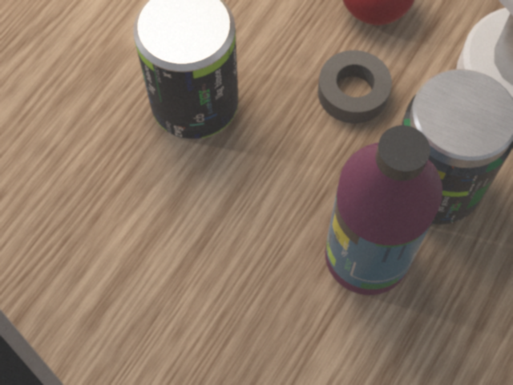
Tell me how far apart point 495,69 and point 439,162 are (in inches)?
5.78

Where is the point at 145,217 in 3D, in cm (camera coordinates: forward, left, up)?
(64.1, 8.8, -2.0)

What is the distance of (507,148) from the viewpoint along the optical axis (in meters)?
0.559

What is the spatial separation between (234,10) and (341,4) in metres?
0.096

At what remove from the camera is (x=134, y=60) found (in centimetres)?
70.3

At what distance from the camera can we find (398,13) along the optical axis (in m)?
0.681

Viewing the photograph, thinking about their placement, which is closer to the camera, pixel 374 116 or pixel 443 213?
pixel 443 213

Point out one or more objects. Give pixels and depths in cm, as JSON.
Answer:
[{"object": "can", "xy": [188, 65], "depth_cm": 57.2}]

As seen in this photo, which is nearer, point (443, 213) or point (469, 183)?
point (469, 183)

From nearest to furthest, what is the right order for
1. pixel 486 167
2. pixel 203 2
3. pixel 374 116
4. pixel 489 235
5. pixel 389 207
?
pixel 389 207
pixel 486 167
pixel 203 2
pixel 489 235
pixel 374 116

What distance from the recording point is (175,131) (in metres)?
0.659

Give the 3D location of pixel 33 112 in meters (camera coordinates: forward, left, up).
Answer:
(0.682, 0.188, 0.067)

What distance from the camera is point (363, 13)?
0.681m

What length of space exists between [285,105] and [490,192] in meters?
0.182

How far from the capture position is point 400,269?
57.4 cm

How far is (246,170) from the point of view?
2.159 feet

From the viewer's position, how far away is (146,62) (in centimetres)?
58.5

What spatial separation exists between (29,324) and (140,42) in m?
0.225
